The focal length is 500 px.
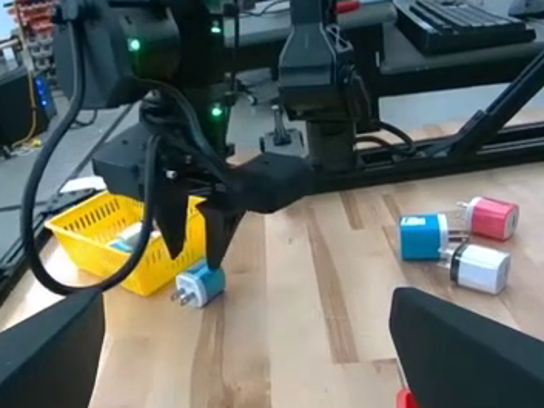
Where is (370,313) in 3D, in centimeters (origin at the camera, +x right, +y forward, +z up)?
(7.4, 39.4, -8.4)

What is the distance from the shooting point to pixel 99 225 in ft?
1.82

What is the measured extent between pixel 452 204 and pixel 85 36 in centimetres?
39.3

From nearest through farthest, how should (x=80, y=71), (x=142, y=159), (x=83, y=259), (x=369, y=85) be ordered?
(x=80, y=71) → (x=142, y=159) → (x=83, y=259) → (x=369, y=85)

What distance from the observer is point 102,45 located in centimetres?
28.4

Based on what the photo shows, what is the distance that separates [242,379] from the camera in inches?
13.60

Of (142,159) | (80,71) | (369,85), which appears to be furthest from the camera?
(369,85)

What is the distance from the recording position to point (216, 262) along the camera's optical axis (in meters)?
0.42

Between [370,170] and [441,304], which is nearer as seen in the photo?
[441,304]

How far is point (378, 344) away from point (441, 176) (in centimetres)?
28.3

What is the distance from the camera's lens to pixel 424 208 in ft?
1.74

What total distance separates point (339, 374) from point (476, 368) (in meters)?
0.28

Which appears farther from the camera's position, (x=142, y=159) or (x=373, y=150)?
(x=373, y=150)

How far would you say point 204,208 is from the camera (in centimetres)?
38.9

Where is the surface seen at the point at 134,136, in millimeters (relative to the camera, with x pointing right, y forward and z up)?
(-100, 356, 50)

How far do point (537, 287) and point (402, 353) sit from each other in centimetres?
34.2

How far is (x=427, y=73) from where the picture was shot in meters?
0.83

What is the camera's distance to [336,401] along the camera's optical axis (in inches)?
12.65

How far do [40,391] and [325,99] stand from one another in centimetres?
49.3

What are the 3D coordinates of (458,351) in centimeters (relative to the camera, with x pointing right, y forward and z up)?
(3.0, 8.6, -2.5)

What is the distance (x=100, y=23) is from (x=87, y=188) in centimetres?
43.5

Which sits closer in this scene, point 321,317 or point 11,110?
point 321,317

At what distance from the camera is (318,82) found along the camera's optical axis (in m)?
0.53
